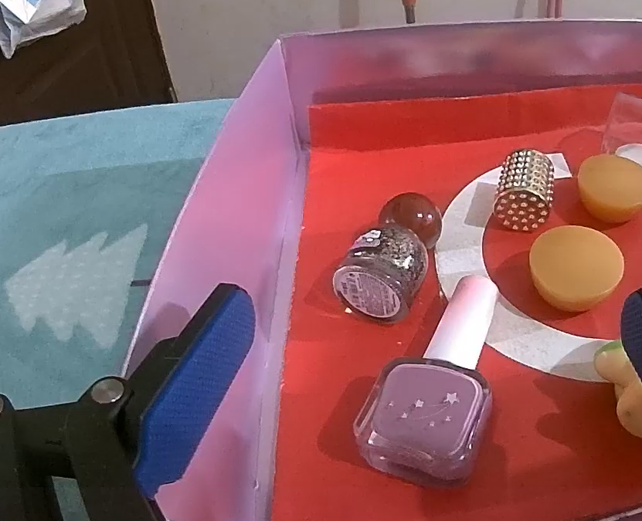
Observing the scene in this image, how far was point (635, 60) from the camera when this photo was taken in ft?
0.672

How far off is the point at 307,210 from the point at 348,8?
1033mm

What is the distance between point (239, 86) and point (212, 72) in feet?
0.298

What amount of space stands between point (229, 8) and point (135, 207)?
1060 mm

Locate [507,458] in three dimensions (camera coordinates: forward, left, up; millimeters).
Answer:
(133, -53, -65)

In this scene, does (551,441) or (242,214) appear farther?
(242,214)

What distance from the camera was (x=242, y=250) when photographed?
17.6 centimetres

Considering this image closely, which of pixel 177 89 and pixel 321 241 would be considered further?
pixel 177 89

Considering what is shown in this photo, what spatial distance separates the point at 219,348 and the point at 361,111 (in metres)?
0.172

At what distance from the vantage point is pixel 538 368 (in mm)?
152

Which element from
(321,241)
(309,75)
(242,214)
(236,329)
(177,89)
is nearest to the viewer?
(236,329)

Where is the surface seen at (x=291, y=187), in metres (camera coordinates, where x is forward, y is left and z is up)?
(0.239, 0.015, 0.036)

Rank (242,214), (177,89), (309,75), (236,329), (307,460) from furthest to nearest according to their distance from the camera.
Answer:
(177,89) > (309,75) > (242,214) > (307,460) > (236,329)

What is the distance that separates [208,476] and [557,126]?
0.778 ft

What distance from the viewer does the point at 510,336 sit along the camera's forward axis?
164 millimetres

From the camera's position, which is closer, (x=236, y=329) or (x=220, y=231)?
(x=236, y=329)

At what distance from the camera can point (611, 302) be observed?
161 mm

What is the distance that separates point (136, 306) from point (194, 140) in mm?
133

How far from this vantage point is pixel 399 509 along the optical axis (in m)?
0.129

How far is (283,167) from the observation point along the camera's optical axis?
23.1 cm

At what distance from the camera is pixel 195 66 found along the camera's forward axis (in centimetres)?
125.0

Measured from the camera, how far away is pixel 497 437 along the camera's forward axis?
0.139 metres

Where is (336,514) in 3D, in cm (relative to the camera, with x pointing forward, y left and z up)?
(13.2, 0.0, -7.8)
